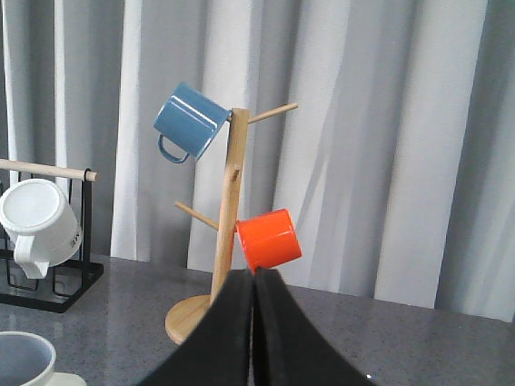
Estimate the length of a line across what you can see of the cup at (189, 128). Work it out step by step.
Real span ≈ 6.6 cm
Edges: (161, 108), (209, 142)
Span in the image = sqrt((209 - 161)^2 + (142 - 108)^2) = 59 px
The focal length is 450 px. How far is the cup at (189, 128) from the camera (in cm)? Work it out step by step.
Distance from the camera = focal length * real span / span in the image = 450 * 6.6 / 59 = 50.3 cm
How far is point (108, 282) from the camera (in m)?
0.683
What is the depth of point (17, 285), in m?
0.628
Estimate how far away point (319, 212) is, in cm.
69.7
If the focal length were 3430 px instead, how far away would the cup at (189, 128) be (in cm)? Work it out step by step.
Distance from the camera = focal length * real span / span in the image = 3430 * 6.6 / 59 = 383.7 cm
